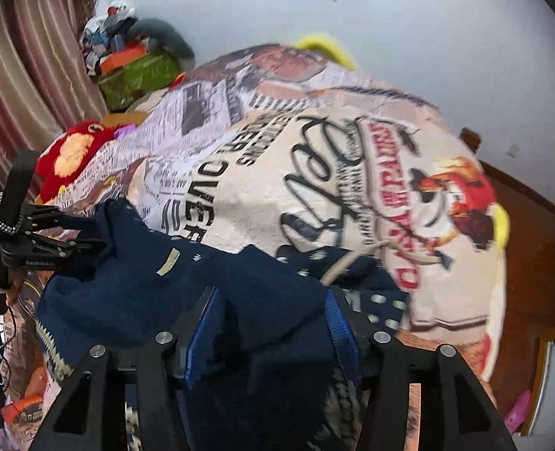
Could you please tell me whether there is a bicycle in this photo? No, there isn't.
From this vantage point, how far off is pixel (x=112, y=82) in cm? The image puts pixel (x=112, y=82) at a depth of 107 cm.
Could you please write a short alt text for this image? A gripper's view of dark clothing on a bed with a cover printed with lettering.
What depth does the camera see the bed at pixel (x=346, y=184) at in cm? The camera sees the bed at pixel (x=346, y=184) at a depth of 27 cm.
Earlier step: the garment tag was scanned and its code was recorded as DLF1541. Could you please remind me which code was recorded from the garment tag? DLF1541
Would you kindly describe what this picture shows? Black gripper fingers reach toward dark navy clothing lying on a bed with a printed cover, with colourful items at the far left and a pale wall behind.
